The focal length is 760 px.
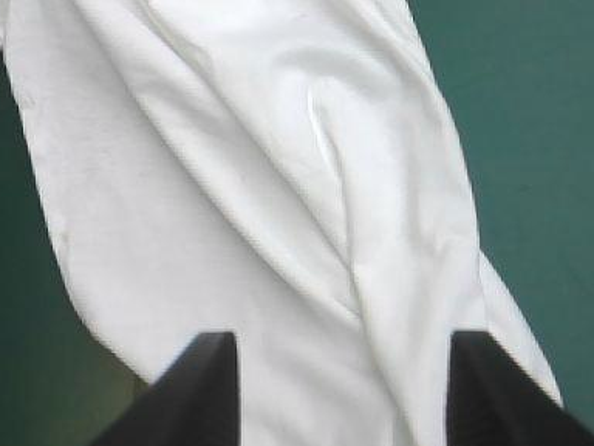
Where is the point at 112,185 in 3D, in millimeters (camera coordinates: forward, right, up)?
(367, -87, 18)

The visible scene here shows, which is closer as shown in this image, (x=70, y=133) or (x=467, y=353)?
(x=467, y=353)

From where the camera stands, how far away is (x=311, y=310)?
1.106ft

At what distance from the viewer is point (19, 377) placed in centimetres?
38.3

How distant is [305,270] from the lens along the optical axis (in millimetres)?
331

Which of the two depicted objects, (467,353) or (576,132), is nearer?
(467,353)

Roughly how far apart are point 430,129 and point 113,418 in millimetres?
201

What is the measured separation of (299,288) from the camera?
1.081 feet

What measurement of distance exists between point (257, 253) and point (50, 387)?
0.409ft

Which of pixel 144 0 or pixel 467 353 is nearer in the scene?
pixel 467 353

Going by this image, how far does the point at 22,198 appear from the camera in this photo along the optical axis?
0.390 m

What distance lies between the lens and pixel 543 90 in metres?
0.337

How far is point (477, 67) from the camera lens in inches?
13.53

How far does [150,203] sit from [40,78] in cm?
8.6

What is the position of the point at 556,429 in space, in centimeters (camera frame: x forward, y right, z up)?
(8.7, 2.9, -2.3)

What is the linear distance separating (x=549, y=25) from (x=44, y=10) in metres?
0.245

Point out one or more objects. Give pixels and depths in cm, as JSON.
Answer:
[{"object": "T-shirt", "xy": [268, 129], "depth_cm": 33.6}]

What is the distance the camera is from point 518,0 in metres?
0.343
